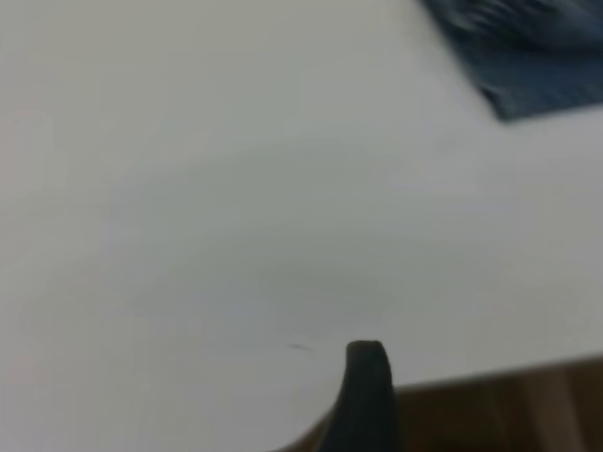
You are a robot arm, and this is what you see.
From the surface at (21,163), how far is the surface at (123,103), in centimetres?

7.5 centimetres.

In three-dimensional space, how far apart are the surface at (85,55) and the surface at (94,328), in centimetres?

19.1 centimetres.

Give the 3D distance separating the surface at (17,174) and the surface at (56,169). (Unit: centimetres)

2.5 centimetres.

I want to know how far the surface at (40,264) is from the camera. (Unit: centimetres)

39.1 centimetres.

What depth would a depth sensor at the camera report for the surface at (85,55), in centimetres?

44.2 centimetres.

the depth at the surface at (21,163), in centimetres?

41.4 centimetres.

